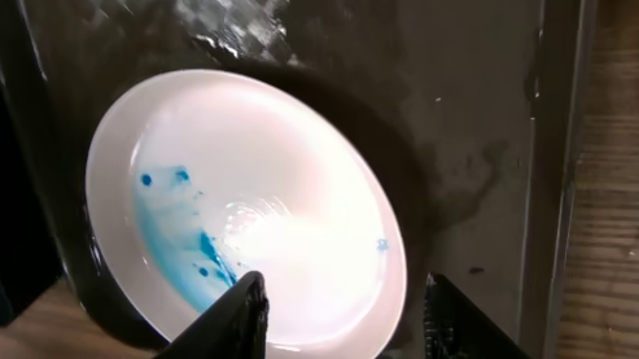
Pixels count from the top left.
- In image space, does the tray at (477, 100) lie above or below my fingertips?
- above
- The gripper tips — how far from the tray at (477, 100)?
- 11.0cm
